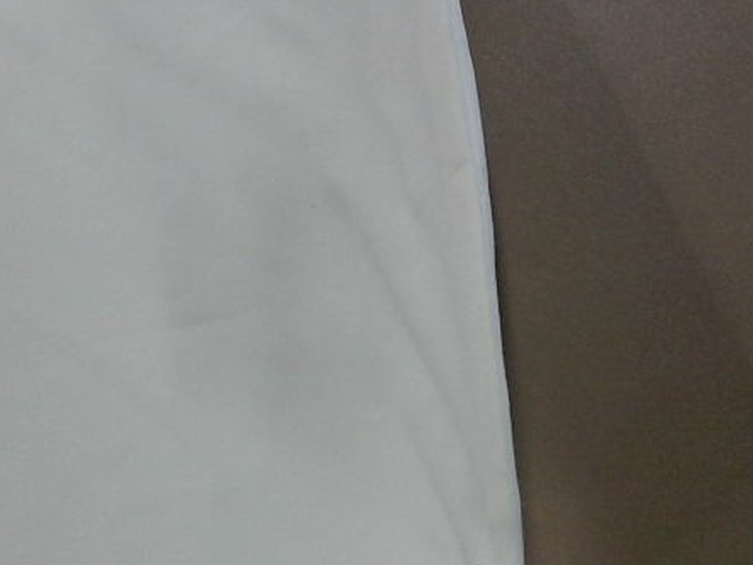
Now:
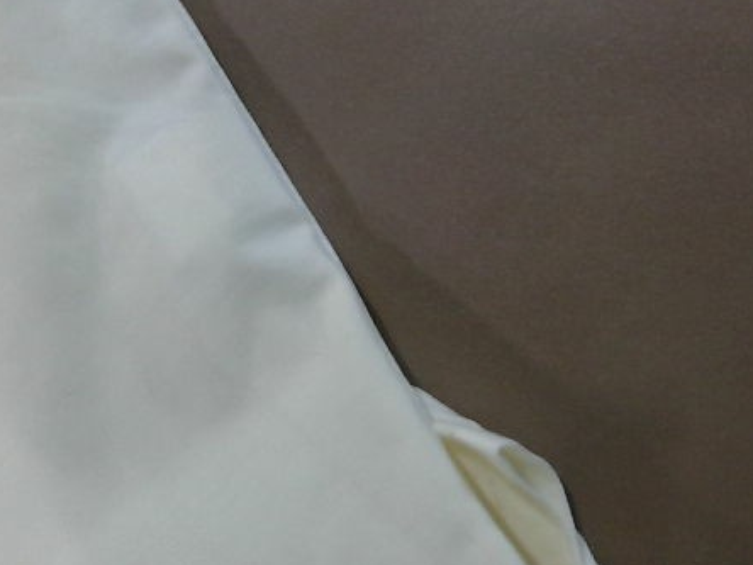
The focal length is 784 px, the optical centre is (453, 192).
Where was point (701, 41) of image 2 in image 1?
out of view
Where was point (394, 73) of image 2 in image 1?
out of view
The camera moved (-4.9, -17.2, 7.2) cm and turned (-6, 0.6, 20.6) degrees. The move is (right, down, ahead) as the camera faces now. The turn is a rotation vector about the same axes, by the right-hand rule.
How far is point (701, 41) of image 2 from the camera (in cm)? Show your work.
Match in image 1: out of view, so can't triangulate
Estimated depth ~ 16.6 cm
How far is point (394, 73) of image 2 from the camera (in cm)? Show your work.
Match in image 1: out of view, so can't triangulate
Estimated depth ~ 18.5 cm
